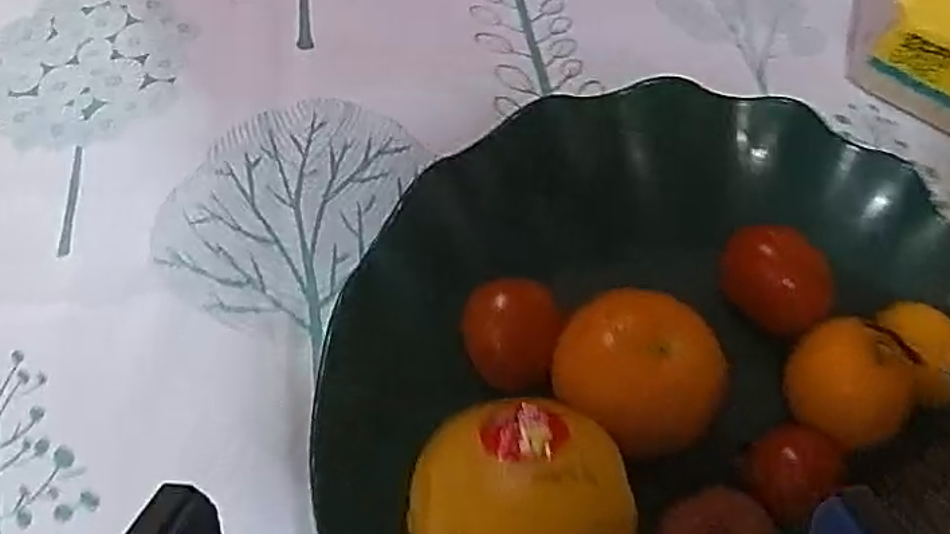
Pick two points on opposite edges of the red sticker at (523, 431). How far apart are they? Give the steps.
Actual span ≈ 2.1 cm
Opposite edges: (478, 431), (569, 431)
Span in pixels = 569 − 478 = 91 px
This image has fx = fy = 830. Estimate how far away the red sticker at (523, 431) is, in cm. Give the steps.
Distance = focal length × actual span / span in pixels = 830 × 2.1 / 91 = 19.2 cm
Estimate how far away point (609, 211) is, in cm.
26.2
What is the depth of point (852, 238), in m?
0.27
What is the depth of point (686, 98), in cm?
27.0
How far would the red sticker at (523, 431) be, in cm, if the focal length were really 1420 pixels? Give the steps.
Distance = focal length × actual span / span in pixels = 1420 × 2.1 / 91 = 32.8 cm
